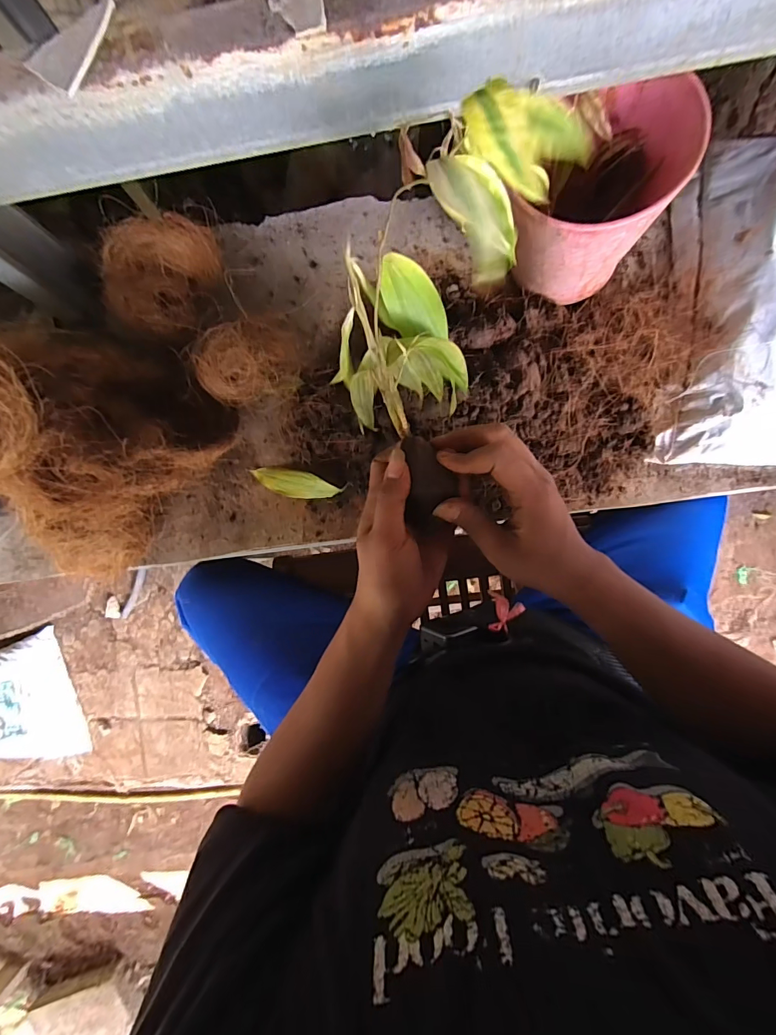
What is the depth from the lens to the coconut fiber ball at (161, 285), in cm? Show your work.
Opposite edges: (168, 211), (168, 343)
True size parallel to the image plane ≈ 14.7 cm
Size in pixels = 343 - 211 = 132 px
Focal length ≈ 430 px
Depth = focal length * true size / size in pixels = 430 * 14.7 / 132 = 47.9 cm
